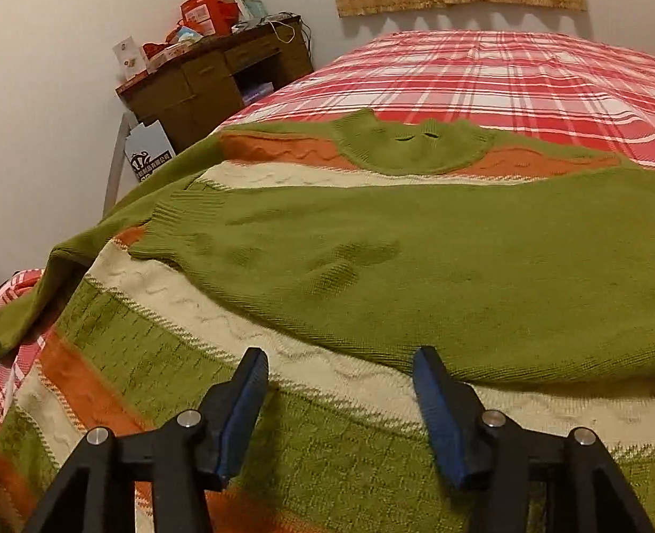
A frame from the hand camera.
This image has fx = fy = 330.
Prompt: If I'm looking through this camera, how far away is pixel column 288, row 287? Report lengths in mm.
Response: Around 140 mm

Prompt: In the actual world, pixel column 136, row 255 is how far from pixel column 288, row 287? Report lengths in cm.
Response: Around 13.1 cm

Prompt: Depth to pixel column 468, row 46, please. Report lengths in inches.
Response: Around 21.4 in

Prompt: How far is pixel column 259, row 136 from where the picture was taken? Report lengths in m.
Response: Around 0.261 m

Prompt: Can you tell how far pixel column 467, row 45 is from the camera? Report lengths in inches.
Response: Around 21.7 in

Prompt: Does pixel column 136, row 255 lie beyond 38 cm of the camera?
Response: Nope

